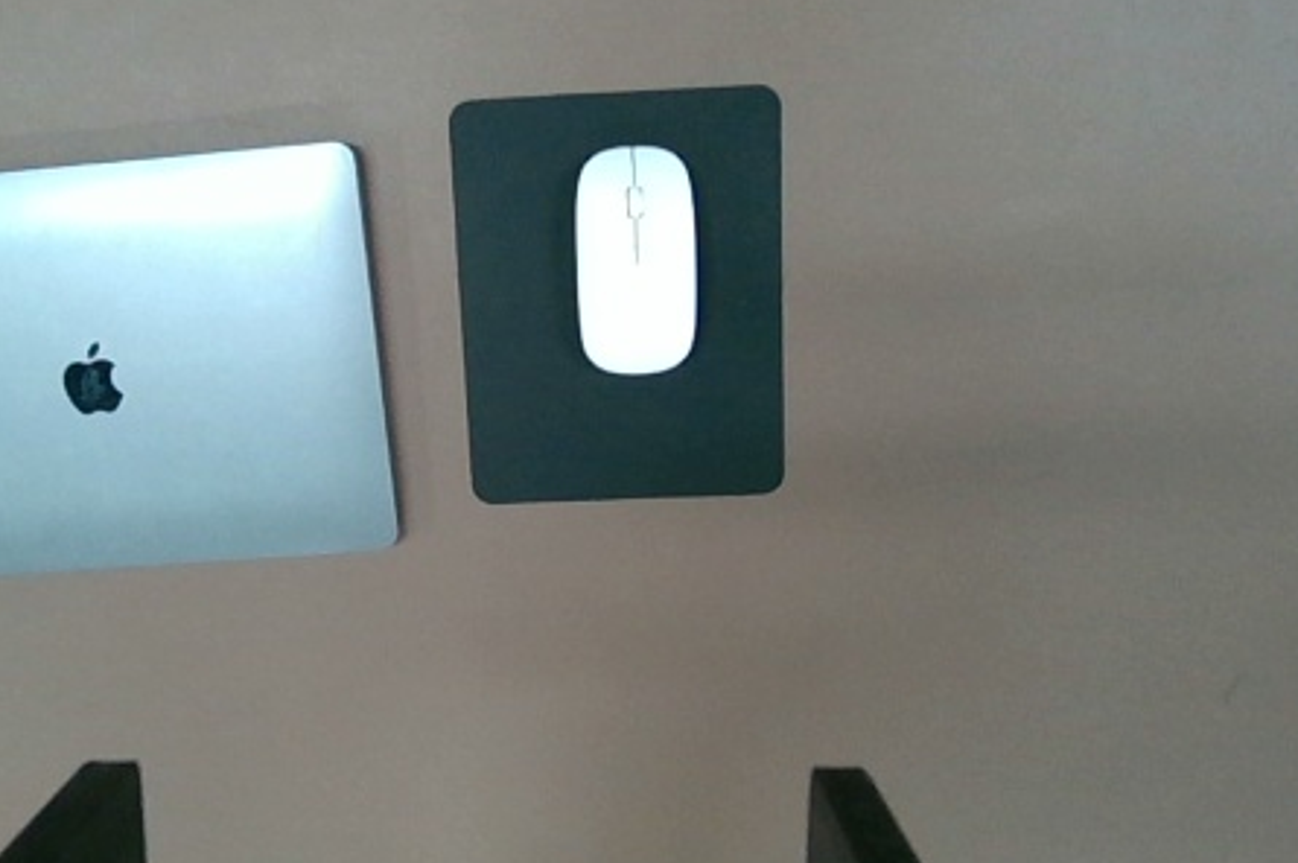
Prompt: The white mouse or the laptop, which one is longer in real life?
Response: the laptop

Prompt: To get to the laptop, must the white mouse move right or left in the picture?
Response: left

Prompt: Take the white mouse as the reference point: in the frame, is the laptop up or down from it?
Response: down

